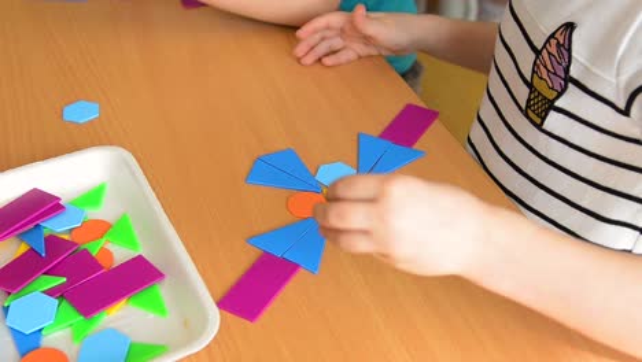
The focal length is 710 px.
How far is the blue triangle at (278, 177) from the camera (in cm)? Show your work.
Edges: (246, 177), (320, 188)
True size ≈ 7.1 cm
Apparent size = √((320 − 246)² + (188 − 177)²) = 75 px
Depth = focal length × true size / apparent size = 710 × 7.1 / 75 = 67.2 cm
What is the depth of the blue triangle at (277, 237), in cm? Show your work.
Edges: (249, 244), (315, 221)
True size ≈ 6.0 cm
Apparent size = √((315 − 249)² + (244 − 221)²) = 70 px
Depth = focal length × true size / apparent size = 710 × 6.0 / 70 = 60.9 cm
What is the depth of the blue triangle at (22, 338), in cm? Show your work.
Edges: (3, 307), (23, 356)
True size ≈ 4.0 cm
Apparent size = √((23 − 3)² + (356 − 307)²) = 53 px
Depth = focal length × true size / apparent size = 710 × 4.0 / 53 = 53.6 cm
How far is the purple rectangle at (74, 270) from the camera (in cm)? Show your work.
Edges: (43, 292), (97, 260)
True size ≈ 5.1 cm
Apparent size = √((97 − 43)² + (292 − 260)²) = 63 px
Depth = focal length × true size / apparent size = 710 × 5.1 / 63 = 57.5 cm
